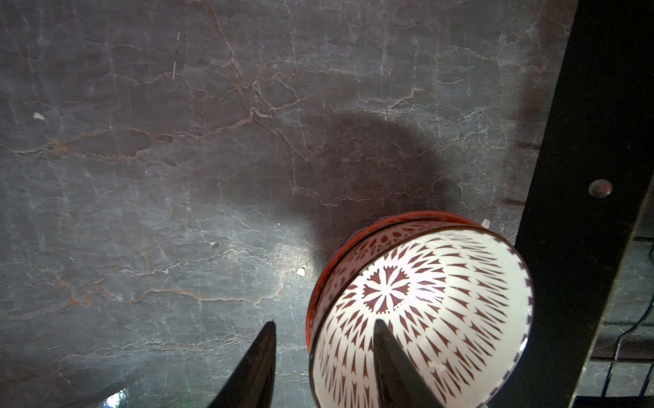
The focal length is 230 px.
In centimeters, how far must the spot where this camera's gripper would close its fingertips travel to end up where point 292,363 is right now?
11.8

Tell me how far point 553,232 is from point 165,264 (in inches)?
9.52

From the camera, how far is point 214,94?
144 mm

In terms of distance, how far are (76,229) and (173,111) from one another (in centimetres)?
10.2

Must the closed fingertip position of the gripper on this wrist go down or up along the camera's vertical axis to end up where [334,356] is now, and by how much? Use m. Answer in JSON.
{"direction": "down", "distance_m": 0.029}

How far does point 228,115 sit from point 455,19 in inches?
6.06

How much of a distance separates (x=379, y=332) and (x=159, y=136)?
16.3 cm

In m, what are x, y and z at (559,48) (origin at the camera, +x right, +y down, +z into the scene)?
(0.155, -0.095, 0.151)

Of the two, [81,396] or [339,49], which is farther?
[81,396]

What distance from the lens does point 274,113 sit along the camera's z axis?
0.148 m

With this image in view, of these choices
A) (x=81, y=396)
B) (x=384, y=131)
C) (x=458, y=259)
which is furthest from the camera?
(x=81, y=396)

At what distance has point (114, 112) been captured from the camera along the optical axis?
0.466 feet

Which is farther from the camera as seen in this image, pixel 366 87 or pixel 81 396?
pixel 81 396

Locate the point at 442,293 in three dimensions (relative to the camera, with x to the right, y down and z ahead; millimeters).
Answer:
(75, 55, 146)

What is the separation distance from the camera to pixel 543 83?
15.5cm

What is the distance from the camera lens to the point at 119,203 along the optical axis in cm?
15.3

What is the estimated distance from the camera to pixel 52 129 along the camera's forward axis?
142 mm

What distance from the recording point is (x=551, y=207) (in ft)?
0.419

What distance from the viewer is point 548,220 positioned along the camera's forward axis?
0.129m

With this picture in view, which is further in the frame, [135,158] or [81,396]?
[81,396]

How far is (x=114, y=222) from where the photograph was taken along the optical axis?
15.5 centimetres

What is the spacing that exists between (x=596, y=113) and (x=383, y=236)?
0.393ft

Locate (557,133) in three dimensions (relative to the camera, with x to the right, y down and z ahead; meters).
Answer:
(0.130, -0.036, 0.128)

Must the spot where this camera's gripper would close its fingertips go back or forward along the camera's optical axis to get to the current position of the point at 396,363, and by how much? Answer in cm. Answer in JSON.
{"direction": "back", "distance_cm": 2.5}

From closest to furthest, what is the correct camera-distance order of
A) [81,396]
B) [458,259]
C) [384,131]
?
[458,259] → [384,131] → [81,396]

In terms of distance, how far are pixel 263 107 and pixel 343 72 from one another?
0.055 m

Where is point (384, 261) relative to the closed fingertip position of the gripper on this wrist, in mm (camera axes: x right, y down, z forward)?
(37, -16, 46)
